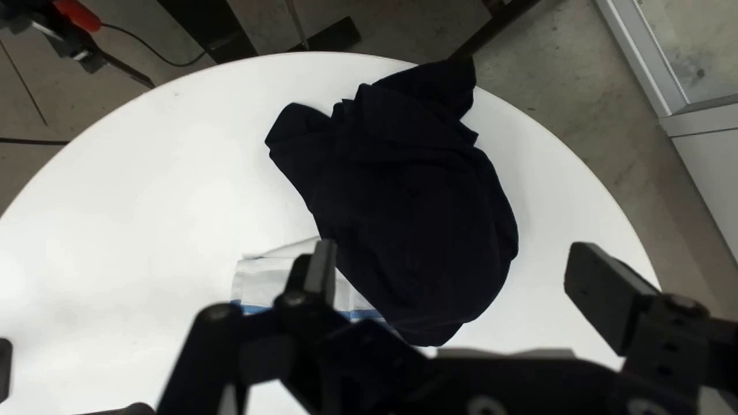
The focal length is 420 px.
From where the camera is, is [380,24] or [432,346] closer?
[432,346]

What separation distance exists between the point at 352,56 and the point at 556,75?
35.86 inches

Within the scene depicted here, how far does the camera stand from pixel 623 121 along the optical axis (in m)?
1.205

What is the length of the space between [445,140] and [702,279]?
122.2 cm

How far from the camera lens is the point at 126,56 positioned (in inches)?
43.43

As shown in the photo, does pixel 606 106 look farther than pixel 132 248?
Yes

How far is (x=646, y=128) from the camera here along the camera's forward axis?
3.970 ft

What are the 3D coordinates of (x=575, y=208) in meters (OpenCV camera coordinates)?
(0.248, -0.001, 0.511)

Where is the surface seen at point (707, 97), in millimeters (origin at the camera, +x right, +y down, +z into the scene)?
(950, -315, 1192)

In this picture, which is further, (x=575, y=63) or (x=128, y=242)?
(x=575, y=63)

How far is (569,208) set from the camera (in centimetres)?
51.1

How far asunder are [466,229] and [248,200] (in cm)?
25.0

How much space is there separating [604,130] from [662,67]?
0.761 feet

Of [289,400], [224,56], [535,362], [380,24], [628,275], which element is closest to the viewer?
[535,362]

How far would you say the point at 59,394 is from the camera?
49.6 cm

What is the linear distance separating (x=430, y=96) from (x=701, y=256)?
3.956 feet

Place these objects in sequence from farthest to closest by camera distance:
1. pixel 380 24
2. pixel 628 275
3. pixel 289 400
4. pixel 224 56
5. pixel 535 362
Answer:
pixel 380 24 > pixel 224 56 > pixel 289 400 > pixel 628 275 > pixel 535 362

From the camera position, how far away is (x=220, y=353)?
0.093m

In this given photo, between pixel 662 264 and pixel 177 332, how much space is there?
4.255 ft

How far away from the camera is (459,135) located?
466mm

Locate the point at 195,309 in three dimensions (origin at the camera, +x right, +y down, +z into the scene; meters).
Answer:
(-0.206, 0.119, 0.499)

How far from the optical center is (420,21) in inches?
45.76

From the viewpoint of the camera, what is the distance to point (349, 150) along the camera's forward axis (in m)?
0.446
